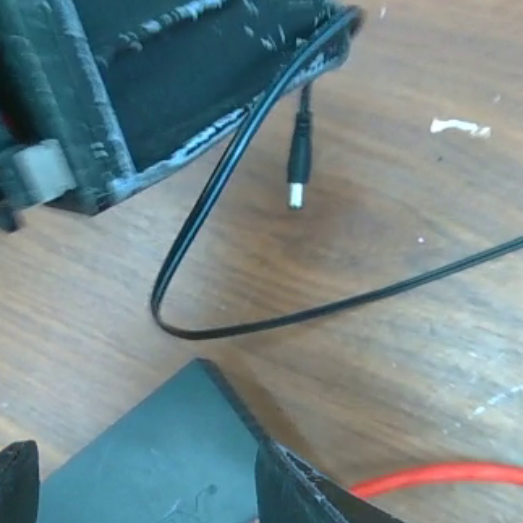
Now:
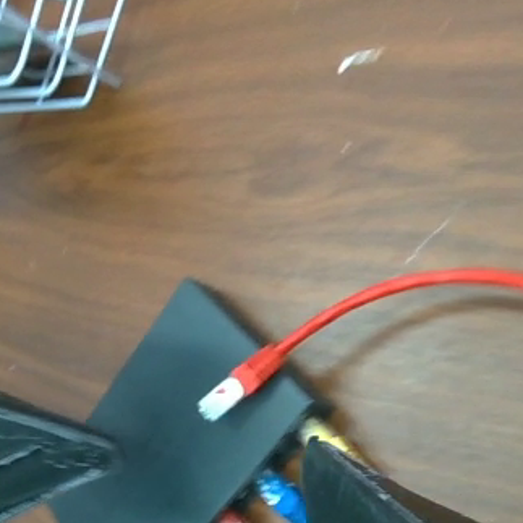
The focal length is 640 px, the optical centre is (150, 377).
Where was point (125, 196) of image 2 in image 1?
hidden
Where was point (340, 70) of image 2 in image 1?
[437, 129]
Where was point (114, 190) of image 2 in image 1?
hidden
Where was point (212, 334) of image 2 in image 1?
[227, 448]
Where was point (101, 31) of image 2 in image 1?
out of view
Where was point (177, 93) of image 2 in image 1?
hidden
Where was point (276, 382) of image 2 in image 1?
out of view
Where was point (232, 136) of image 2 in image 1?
[263, 162]
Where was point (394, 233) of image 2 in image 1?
[464, 374]
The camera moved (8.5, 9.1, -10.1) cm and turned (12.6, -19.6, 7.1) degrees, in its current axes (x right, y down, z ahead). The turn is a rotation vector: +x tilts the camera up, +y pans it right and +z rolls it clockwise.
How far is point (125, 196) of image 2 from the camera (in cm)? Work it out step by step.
Match in image 1: hidden, so can't triangulate
Depth by eye ≈ 40.9 cm
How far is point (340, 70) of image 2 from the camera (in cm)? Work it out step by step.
Match in image 1: (437, 129)
Lens distortion: small
Without the rotation = (437, 129) rotated by (-12.6, 19.6, -7.1) degrees = (691, 190)
Parallax in x = 691 - 340 = 351 px
Pixels from centre = 691 - 150 = 541 px
Depth = (focal length · move right - pixels from centre · move ahead) / parallax = (640 · 8.5 - 541 · (-10.1)) / 351 = (5440 - (-5464.1)) / 351 = 10904.1 / 351 = 31.1 cm
